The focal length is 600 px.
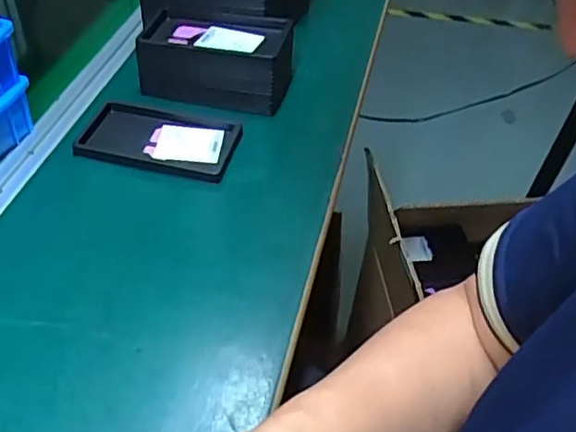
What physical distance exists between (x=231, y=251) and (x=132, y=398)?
0.568 feet

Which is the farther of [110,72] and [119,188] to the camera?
[110,72]

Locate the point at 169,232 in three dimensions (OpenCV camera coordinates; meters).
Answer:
(-0.112, 0.016, 0.548)

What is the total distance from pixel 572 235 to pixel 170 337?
290mm

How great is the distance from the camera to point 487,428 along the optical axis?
1.001 ft

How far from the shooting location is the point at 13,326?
450mm

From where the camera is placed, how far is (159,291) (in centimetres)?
49.4

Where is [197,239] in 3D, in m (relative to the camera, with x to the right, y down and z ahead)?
(-0.085, 0.021, 0.546)

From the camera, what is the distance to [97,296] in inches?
18.96

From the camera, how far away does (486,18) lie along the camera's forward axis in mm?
2454

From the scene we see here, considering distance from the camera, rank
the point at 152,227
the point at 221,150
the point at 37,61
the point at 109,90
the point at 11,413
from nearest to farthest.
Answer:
the point at 11,413
the point at 152,227
the point at 221,150
the point at 109,90
the point at 37,61

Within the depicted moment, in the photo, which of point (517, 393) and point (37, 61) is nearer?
point (517, 393)

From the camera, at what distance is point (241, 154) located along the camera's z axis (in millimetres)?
626

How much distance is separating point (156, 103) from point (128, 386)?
357mm

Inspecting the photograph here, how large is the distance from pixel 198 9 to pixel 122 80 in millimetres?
120

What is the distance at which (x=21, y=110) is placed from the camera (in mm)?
610

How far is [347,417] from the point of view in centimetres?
32.5

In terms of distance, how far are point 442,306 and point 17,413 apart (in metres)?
0.304

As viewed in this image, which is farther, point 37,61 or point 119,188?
point 37,61

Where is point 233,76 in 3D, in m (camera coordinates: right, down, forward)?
(-0.062, -0.152, 0.660)

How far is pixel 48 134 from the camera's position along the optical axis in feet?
2.109

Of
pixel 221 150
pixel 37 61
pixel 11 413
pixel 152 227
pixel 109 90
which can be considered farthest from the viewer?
pixel 37 61

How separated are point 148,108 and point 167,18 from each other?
124 mm
